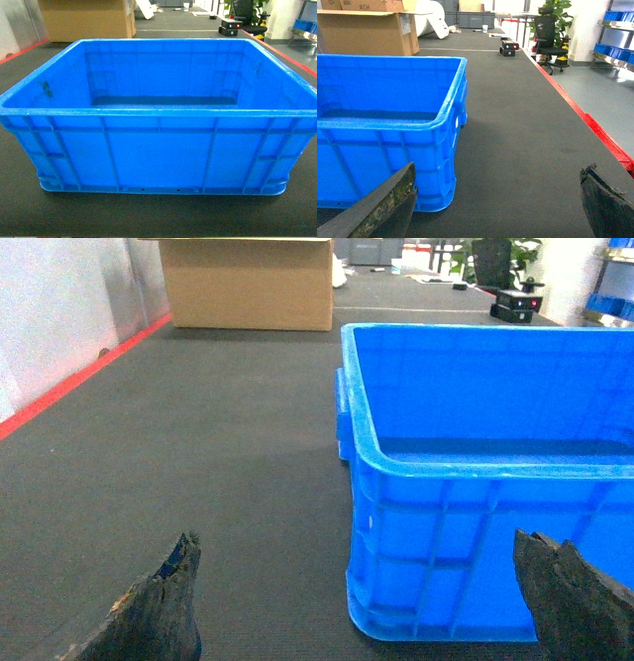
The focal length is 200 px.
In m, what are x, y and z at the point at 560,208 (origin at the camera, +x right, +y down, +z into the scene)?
(0.137, 0.145, 0.334)

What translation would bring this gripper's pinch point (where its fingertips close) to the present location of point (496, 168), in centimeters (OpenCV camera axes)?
(2.7, 7.1, 30.7)

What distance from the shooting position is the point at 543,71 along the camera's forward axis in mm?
1033

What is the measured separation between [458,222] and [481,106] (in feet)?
1.341

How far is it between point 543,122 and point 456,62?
29.7cm

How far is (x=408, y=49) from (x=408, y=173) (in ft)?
4.116

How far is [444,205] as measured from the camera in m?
0.315

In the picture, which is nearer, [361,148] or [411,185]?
[411,185]

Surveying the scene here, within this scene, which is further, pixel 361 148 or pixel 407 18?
pixel 407 18

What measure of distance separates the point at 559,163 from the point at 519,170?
0.093 meters

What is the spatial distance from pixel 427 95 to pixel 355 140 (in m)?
0.316

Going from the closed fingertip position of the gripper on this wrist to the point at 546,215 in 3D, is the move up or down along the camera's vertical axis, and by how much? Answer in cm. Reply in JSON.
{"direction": "down", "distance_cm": 12.8}

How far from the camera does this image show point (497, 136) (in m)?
0.507

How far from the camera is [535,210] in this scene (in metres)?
0.329

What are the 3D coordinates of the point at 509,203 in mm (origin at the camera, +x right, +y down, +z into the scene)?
(52, 138, 340)

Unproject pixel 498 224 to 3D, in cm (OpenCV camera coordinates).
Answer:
(2.9, 15.9, 30.9)

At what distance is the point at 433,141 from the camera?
24.5 cm

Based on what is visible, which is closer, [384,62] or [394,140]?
[394,140]

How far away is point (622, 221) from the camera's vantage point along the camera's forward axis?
7.4 cm

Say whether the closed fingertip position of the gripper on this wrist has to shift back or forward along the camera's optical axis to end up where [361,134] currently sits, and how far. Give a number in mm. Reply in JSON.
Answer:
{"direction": "forward", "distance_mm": 135}

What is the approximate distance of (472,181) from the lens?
0.377 m

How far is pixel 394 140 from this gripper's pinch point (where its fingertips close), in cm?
18.0

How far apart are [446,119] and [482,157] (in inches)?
8.13

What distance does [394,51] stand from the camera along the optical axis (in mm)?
1125

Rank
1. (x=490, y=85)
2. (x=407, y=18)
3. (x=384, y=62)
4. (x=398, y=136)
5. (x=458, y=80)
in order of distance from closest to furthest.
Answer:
(x=398, y=136) → (x=458, y=80) → (x=384, y=62) → (x=490, y=85) → (x=407, y=18)

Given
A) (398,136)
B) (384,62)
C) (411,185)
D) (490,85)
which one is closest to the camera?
(411,185)

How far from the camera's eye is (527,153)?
1.478ft
